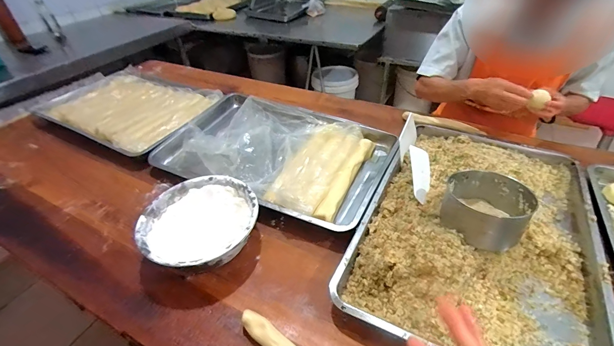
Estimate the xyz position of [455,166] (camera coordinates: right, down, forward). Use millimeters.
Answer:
(333, -15, 678)

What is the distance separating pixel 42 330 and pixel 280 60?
206.8 centimetres

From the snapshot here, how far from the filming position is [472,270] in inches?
20.00

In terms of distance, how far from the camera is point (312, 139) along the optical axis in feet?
2.744

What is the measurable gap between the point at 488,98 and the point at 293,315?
0.663 metres

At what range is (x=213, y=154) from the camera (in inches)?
33.78

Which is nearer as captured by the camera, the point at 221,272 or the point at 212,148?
the point at 221,272

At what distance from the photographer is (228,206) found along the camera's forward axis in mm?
646

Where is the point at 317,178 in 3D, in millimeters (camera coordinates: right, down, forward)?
(24, 13, 704)

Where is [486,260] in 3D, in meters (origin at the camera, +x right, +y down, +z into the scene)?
(0.309, 0.150, 0.520)

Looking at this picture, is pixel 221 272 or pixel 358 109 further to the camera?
pixel 358 109

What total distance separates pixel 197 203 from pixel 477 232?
21.42 inches

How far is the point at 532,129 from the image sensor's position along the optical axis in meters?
0.982

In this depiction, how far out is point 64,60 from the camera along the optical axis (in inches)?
77.04

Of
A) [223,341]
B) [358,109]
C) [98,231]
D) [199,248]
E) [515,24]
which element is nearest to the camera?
[223,341]

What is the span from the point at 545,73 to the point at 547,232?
1.683 ft

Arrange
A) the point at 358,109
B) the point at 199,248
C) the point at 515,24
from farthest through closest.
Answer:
the point at 358,109 > the point at 515,24 > the point at 199,248

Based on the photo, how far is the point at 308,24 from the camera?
2.073m

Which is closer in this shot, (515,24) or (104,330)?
(515,24)

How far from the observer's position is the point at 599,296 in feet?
1.541

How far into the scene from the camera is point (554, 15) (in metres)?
0.776

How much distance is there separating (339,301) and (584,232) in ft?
1.598

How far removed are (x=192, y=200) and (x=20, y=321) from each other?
1055mm
